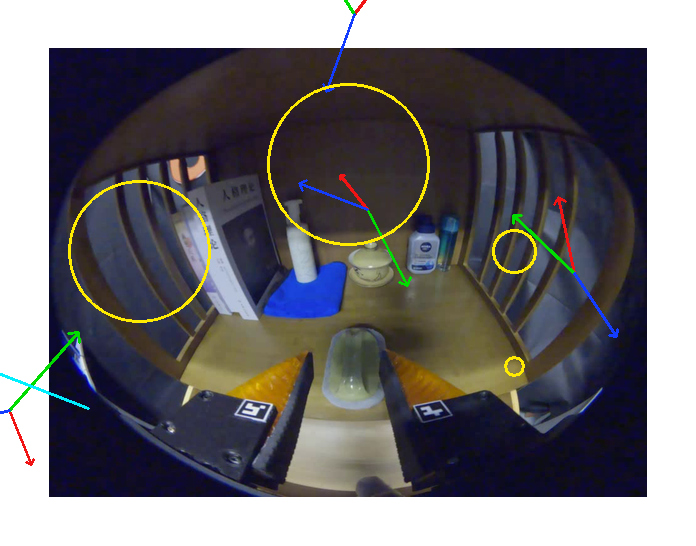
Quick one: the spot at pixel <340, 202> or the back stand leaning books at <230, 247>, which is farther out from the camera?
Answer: the spot at pixel <340, 202>
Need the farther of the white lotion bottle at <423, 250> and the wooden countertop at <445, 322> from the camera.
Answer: the white lotion bottle
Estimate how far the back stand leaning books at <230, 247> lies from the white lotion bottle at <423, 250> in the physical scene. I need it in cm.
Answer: roughly 34.2 centimetres
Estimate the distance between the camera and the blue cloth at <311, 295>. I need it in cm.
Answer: roughly 35.1 centimetres
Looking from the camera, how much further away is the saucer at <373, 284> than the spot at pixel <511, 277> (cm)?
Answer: roughly 12.4 centimetres
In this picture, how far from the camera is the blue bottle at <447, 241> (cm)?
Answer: roughly 37.1 centimetres
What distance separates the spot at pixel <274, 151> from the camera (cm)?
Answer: roughly 29.4 centimetres
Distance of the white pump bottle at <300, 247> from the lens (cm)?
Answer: roughly 36.7 centimetres
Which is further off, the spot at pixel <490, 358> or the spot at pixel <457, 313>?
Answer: the spot at pixel <457, 313>
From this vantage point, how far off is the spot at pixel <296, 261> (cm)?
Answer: roughly 38.2 centimetres
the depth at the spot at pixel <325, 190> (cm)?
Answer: roughly 34.4 centimetres
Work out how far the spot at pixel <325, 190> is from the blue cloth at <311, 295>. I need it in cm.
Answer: roughly 22.2 centimetres
